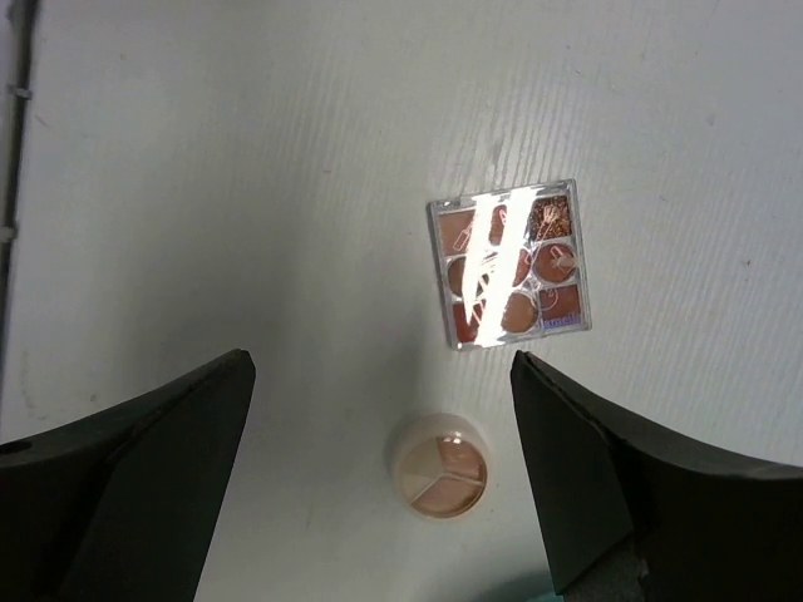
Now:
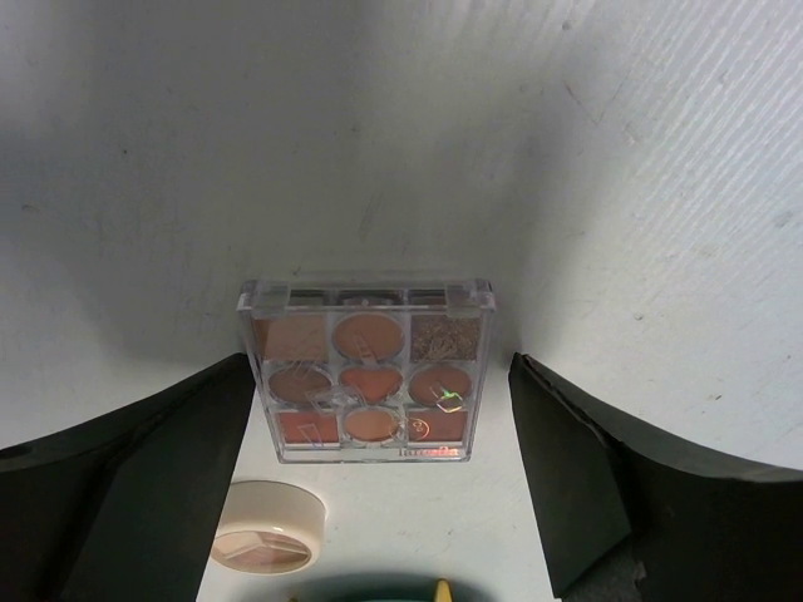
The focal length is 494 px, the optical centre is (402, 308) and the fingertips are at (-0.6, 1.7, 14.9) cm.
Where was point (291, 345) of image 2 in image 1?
[460, 236]
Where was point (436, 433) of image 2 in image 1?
[561, 305]
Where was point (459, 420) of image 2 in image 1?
[574, 293]
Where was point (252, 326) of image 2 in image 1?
[437, 224]
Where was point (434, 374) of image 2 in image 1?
[549, 251]
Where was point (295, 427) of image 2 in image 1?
[464, 321]
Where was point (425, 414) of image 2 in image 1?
[551, 289]
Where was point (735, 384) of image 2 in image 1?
[756, 248]
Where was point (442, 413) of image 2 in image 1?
[561, 287]
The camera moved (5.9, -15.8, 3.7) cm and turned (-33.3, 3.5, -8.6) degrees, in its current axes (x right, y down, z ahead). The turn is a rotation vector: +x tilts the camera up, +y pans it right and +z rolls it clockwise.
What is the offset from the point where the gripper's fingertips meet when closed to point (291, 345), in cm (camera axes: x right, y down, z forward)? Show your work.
Match in image 1: (460, 236)
Lens distortion: small
With the camera's turn undone = (460, 236) rotated by (33.3, -3.5, 8.6) degrees = (482, -115)
Disparity in y = -115 - 345 = -460 px
Pixels from centre = -115 - 308 = -423 px
Depth = (focal length × move down - pixels from centre × move ahead) / disparity = (494 × (-15.8) - (-423) × 3.7) / (-460) = (-7805.2 - (-1565.1)) / (-460) = -6240.1 / (-460) = 13.6 cm
Right of the camera = (x - centre x) × depth / focal length = (291 - 402) × 13.6 / 494 = -3.1 cm
Down from the camera = (y - centre y) × depth / focal length = (345 - 308) × 13.6 / 494 = 1.0 cm
From the fingertips = (right, down, depth) - fingertips = (-3.1, 1.0, 13.6) - (-0.6, 1.7, 14.9) = (-2.5, -0.7, -1.3) cm
Between the fingers? maybe
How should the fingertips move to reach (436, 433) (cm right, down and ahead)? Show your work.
Match in image 1: (561, 305)
Lens distortion: small
With the camera's turn undone = (561, 305) rotated by (33.3, -3.5, 8.6) degrees = (576, 13)
Disparity in y = 13 - 433 = -420 px
Pixels from centre = 13 - 308 = -295 px
Depth = (focal length × move down - pixels from centre × move ahead) / disparity = (494 × (-15.8) - (-295) × 3.7) / (-420) = (-7805.2 - (-1091.5)) / (-420) = -6713.7 / (-420) = 16.0 cm
Right of the camera = (x - centre x) × depth / focal length = (436 - 402) × 16.0 / 494 = 1.1 cm
Down from the camera = (y - centre y) × depth / focal length = (433 - 308) × 16.0 / 494 = 4.0 cm
From the fingertips = (right, down, depth) - fingertips = (1.1, 4.0, 16.0) - (-0.6, 1.7, 14.9) = (1.7, 2.3, 1.1) cm
Between the fingers? no
